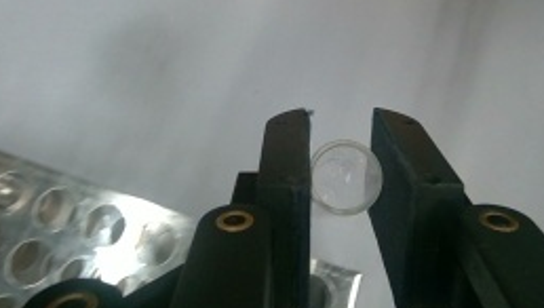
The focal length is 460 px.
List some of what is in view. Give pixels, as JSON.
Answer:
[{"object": "clear glass test tube", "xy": [342, 178]}]

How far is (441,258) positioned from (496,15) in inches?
11.20

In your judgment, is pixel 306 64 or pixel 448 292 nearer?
pixel 448 292

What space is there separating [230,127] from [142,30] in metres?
0.095

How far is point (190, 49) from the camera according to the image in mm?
307

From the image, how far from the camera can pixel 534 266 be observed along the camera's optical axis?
0.198 ft

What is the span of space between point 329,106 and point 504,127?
0.113 metres

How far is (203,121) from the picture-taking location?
294mm

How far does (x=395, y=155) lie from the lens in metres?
0.088

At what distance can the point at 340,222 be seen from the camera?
0.897 ft

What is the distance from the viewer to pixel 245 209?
76mm

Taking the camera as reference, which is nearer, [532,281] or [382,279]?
[532,281]

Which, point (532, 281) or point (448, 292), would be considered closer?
point (532, 281)

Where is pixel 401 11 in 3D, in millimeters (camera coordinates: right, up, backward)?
(91, 100, -309)

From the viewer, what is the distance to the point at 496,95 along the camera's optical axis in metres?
0.290

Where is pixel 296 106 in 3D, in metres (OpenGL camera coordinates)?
(0.016, 0.031, -0.294)

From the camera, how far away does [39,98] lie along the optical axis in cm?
30.2
